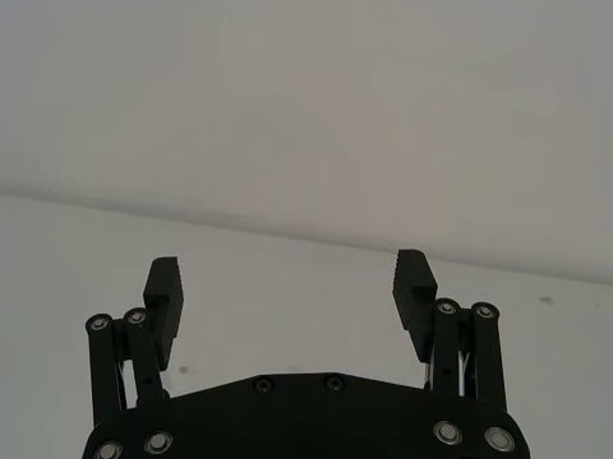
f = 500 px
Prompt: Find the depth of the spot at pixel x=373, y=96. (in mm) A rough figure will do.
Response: approx. 388 mm

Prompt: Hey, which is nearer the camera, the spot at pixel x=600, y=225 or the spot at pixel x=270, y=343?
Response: the spot at pixel x=270, y=343

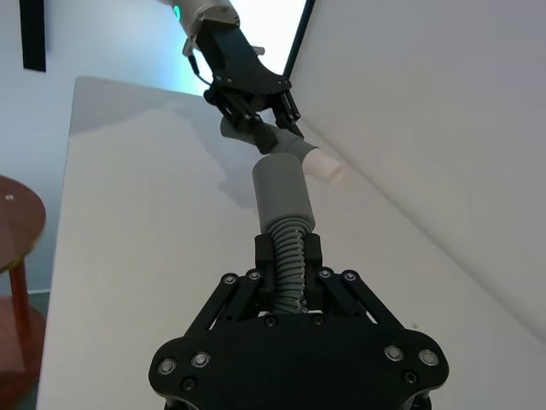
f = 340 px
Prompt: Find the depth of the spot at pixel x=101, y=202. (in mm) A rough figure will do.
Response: approx. 401 mm

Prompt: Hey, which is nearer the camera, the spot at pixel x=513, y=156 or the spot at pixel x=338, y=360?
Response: the spot at pixel x=338, y=360

